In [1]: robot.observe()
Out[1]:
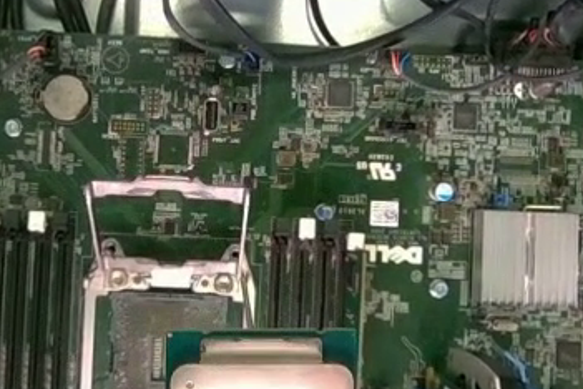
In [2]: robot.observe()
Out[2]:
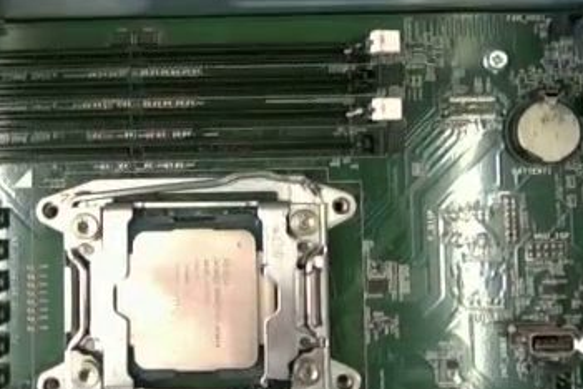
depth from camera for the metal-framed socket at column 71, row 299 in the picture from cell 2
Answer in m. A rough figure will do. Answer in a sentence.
Measured from the camera, the metal-framed socket at column 71, row 299 in the picture from cell 2 is 0.21m away.
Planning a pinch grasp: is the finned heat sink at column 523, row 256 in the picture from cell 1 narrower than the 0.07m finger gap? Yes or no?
yes
